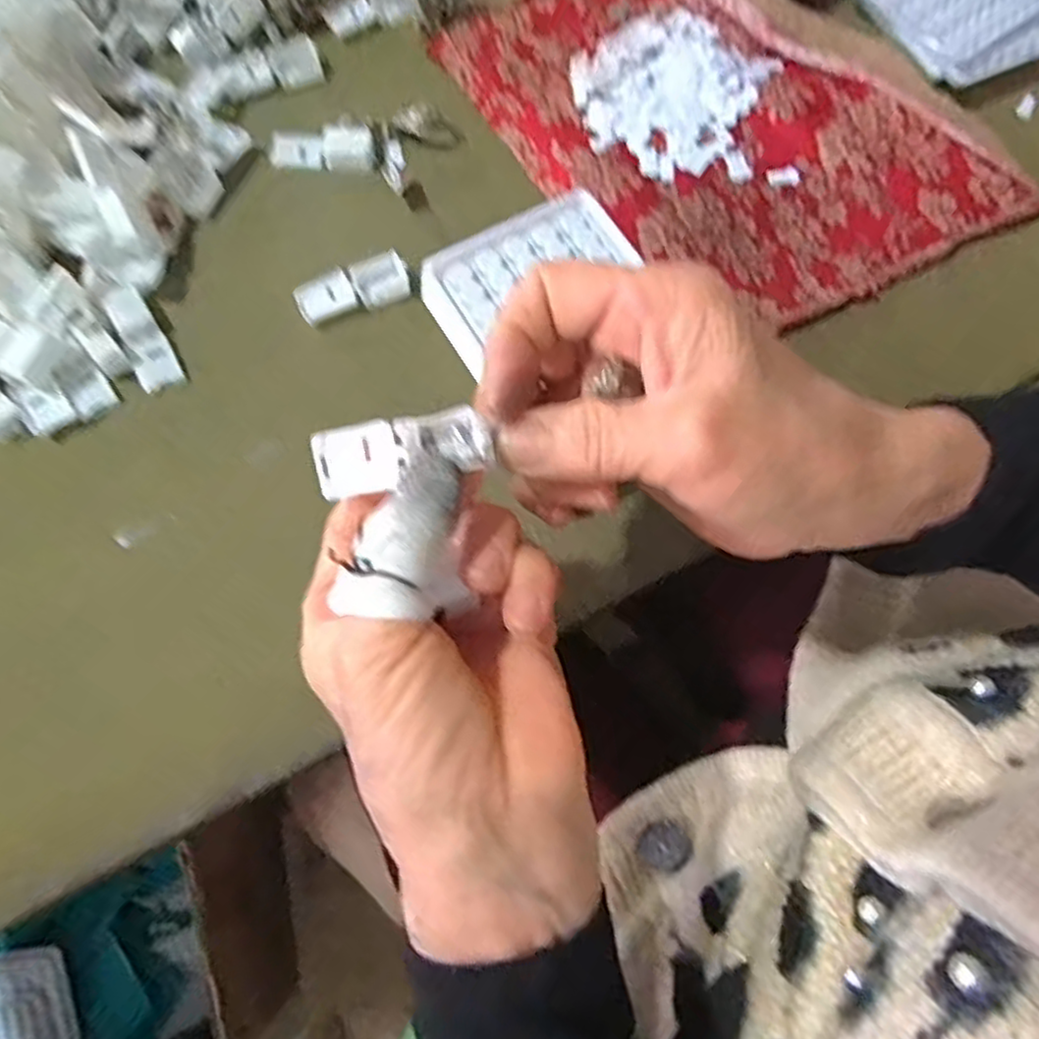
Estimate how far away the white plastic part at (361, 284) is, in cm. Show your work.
Endpoints: (297, 310), (411, 271)
Physical size: about 6.1 cm
Apparent size = sqrt((411 - 297)^2 + (310 - 271)^2) = 120 px
Focal length: about 710 px
Depth = focal length * physical size / apparent size = 710 * 6.1 / 120 = 36.1 cm
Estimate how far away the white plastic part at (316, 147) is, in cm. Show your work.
Endpoints: (268, 147), (376, 147)
Physical size: about 5.9 cm
Apparent size = 376 - 268 = 108 px
Depth = focal length * physical size / apparent size = 710 * 5.9 / 108 = 38.8 cm
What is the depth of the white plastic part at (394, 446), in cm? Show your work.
Endpoints: (315, 471), (490, 431)
Physical size: about 5.4 cm
Apparent size = sqrt((490 - 315)^2 + (471 - 431)^2) = 180 px
Depth = focal length * physical size / apparent size = 710 * 5.4 / 180 = 21.3 cm
